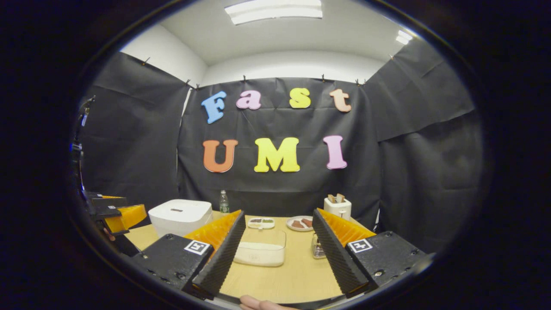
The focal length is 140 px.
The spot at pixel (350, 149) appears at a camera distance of 101.9 centimetres.
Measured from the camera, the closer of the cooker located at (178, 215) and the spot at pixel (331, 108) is the cooker located at (178, 215).
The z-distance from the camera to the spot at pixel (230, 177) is 104.9 centimetres.
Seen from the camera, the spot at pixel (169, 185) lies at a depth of 84.9 centimetres.
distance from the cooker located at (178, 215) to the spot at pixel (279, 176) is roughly 77.9 centimetres
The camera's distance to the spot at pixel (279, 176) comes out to 104.6 centimetres.
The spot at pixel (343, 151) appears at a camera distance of 100.9 centimetres.
